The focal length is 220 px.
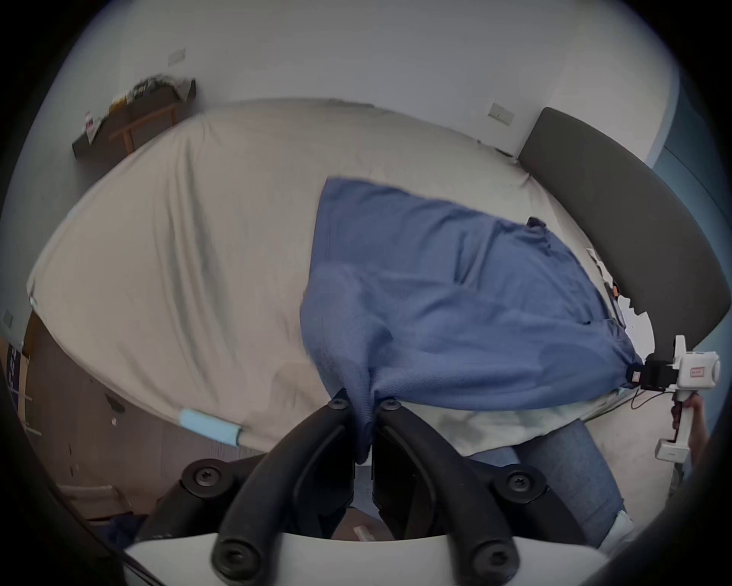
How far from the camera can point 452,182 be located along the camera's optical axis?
432 mm

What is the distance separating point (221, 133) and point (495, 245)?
2.514 ft

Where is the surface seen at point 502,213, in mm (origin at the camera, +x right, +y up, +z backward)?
(308, 184, -409)

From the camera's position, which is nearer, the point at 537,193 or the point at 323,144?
the point at 323,144

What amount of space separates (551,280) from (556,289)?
0.02m

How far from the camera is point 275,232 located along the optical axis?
0.25 meters

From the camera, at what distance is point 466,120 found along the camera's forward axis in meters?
0.97

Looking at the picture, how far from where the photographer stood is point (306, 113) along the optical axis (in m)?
0.63

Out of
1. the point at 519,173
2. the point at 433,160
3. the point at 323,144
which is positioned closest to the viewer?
the point at 323,144

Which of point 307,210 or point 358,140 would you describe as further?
point 358,140

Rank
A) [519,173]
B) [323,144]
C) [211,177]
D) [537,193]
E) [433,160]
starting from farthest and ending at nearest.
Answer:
[519,173] → [537,193] → [433,160] → [323,144] → [211,177]

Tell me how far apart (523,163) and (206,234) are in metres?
1.71

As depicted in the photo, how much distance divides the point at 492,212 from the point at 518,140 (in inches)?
51.13

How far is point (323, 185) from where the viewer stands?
317mm

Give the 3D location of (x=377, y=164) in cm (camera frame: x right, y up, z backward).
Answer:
(2.3, 27.0, -40.1)

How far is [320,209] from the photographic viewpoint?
286 mm

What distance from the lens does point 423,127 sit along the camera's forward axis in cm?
80.1

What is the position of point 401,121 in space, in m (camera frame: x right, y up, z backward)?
(0.162, 0.795, -0.786)

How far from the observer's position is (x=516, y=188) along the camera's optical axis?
0.59 meters

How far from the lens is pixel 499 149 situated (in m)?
1.08

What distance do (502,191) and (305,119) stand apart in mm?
665

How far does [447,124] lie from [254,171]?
1.30 meters

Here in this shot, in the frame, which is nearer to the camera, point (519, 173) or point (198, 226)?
point (198, 226)
